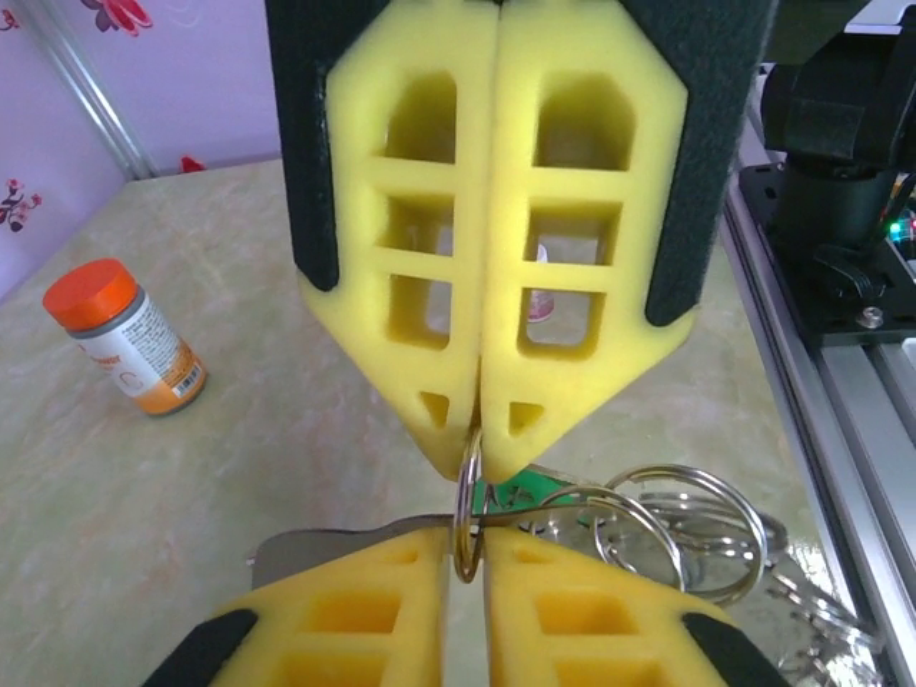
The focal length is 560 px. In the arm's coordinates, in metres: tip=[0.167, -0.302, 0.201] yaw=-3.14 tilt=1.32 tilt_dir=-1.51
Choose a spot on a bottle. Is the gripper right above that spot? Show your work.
Bottle: at (96, 301)
Going straight down, the gripper lands at: (464, 518)
Offset right in the image ~ -0.255 m
Offset up in the image ~ 0.213 m
Image right, in the arm's axes = (cos(yaw), sin(yaw)) = (cos(-3.14), sin(-3.14)) = (-1.000, -0.002)
Image up, in the arm's axes = (-sin(yaw), cos(yaw)) = (0.002, -1.000)
Move = offset right * image right + offset up * image up = -0.255 * (-1.000, -0.002) + 0.213 * (0.002, -1.000) = (0.255, -0.212) m
Goal = tip + move = (0.167, -0.302) + (0.255, -0.212) = (0.422, -0.514) m
Length of the move = sqrt(0.255**2 + (-0.212)**2) = 0.332 m
Lined up (within 0.02 m)? 0.332 >= 0.02, so no
